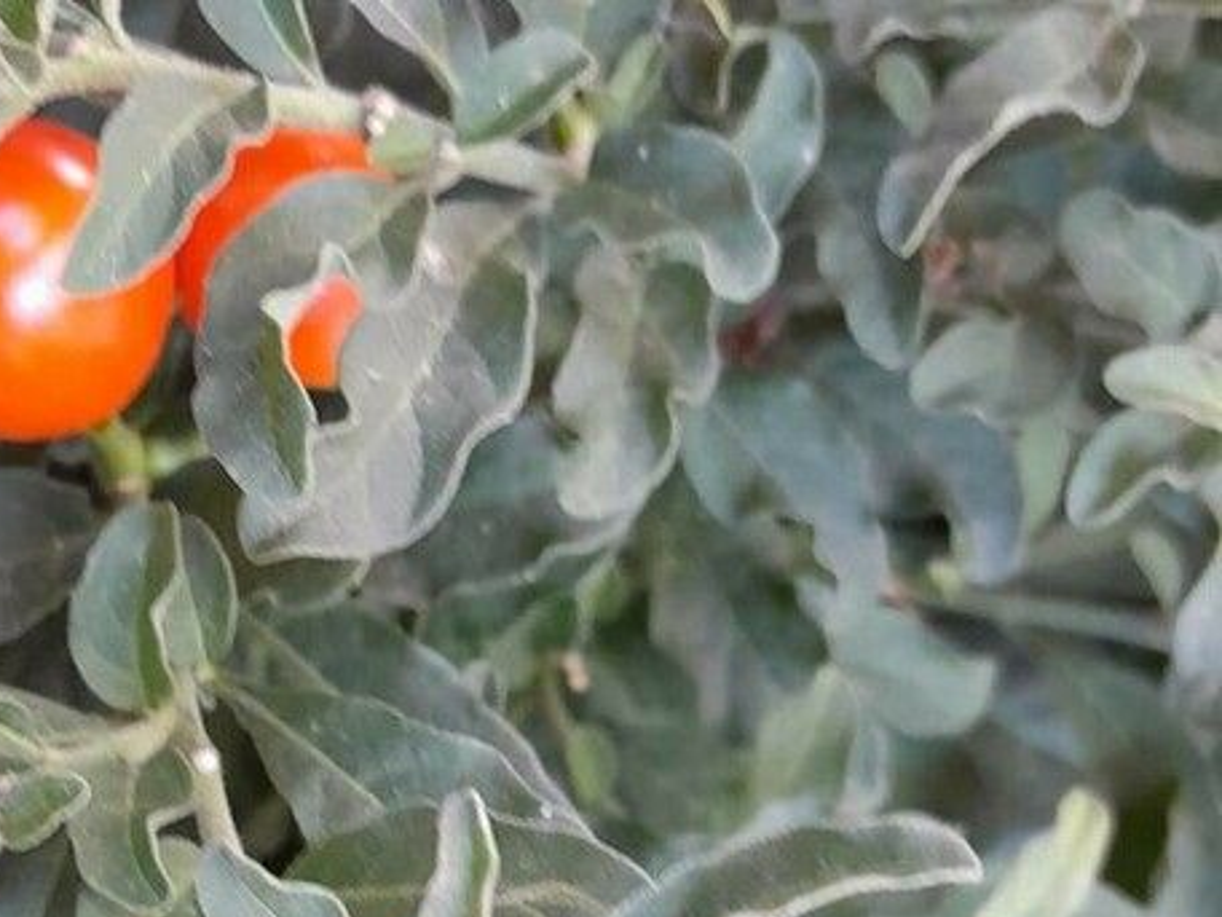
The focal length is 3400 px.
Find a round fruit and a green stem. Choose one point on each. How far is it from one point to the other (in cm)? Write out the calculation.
Round fruit: at (20, 301), depth ≈ 17.2 cm
Green stem: at (301, 111), depth ≈ 17.6 cm
Gap across the image ≈ 1.8 cm
Depth gap = 17.6 − 17.2 = 0.4 cm
Straight-line distance = √(gap across the image² + depth gap²) = √(1.8² + 0.4²) = 1.8 cm
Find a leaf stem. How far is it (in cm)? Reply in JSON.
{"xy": [205, 773], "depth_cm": 17.9}
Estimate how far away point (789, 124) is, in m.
0.190
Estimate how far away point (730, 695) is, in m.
0.226
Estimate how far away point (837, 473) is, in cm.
20.9
